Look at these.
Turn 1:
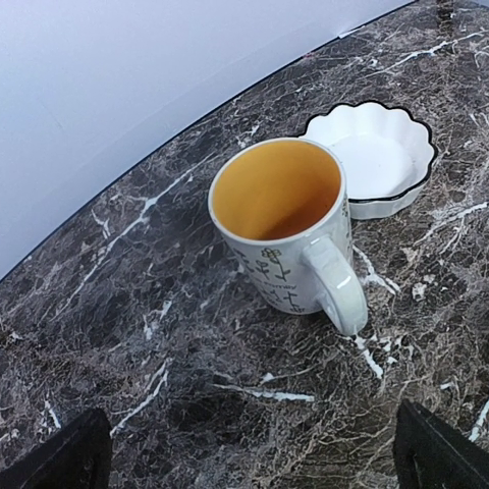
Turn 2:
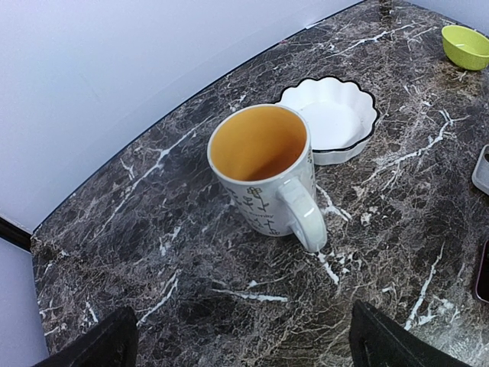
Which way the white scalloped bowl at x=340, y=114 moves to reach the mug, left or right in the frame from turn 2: left.
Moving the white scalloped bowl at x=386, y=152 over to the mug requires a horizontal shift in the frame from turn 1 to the left.
